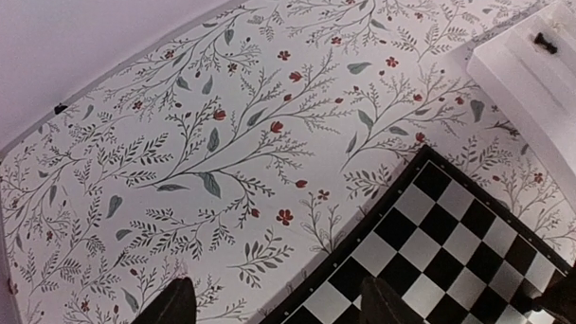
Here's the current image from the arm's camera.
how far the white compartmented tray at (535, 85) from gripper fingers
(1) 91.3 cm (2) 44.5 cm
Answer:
(2) 44.5 cm
